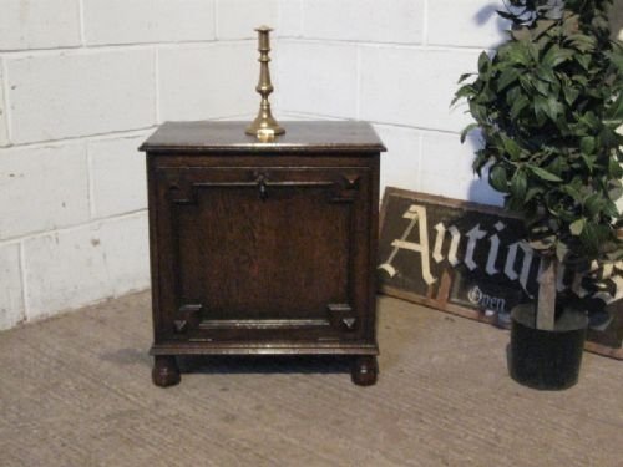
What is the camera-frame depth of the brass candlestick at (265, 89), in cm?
204.1
